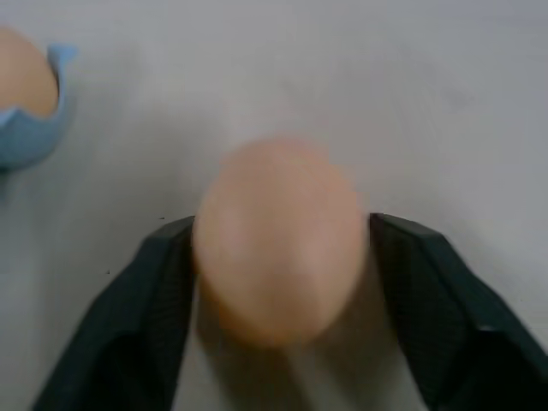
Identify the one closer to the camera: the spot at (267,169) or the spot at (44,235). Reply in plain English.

Looking at the spot at (267,169) and the spot at (44,235), the camera sits closer to the spot at (267,169).

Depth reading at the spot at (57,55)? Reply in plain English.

The depth of the spot at (57,55) is 4.8 inches.

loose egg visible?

yes

